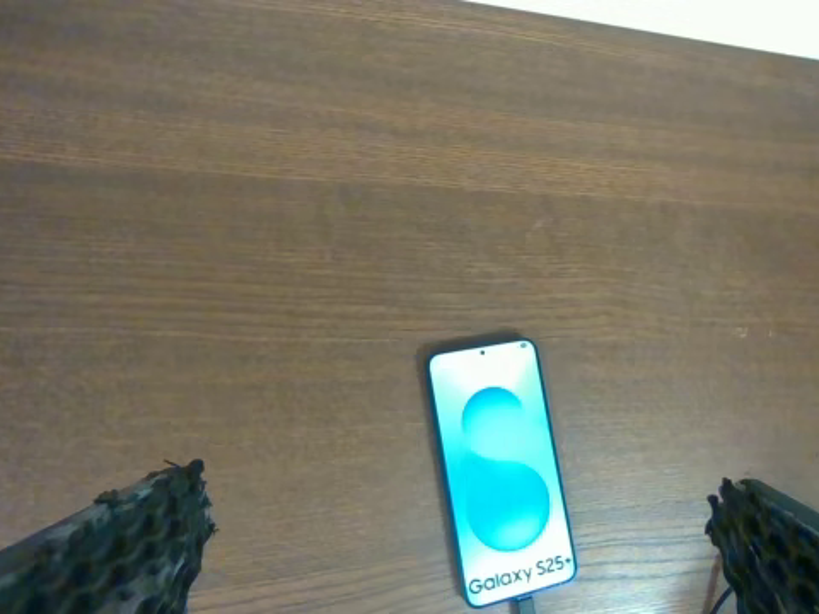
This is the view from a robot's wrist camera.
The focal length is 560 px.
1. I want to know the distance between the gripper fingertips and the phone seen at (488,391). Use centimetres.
approx. 26.2 cm
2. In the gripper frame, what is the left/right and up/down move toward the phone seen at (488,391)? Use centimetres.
right 1.1 cm; down 13.3 cm
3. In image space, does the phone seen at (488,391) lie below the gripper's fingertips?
no
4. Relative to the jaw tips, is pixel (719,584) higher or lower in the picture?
lower
